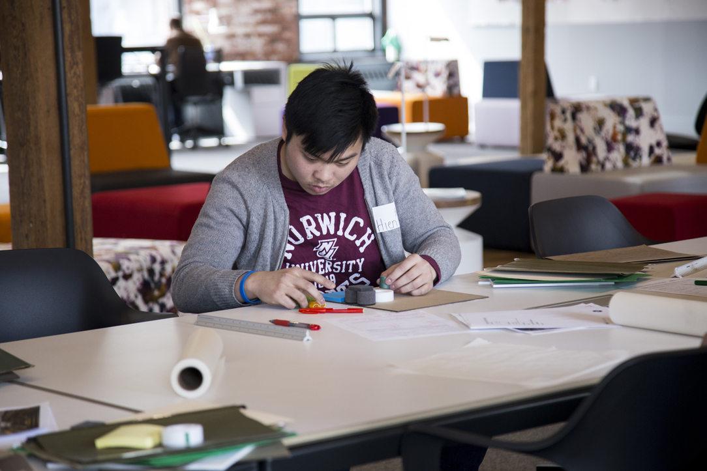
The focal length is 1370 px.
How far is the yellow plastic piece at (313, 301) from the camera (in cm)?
310.5
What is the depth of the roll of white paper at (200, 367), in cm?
253.2
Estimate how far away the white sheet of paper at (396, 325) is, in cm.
293.0
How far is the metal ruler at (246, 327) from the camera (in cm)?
292.3
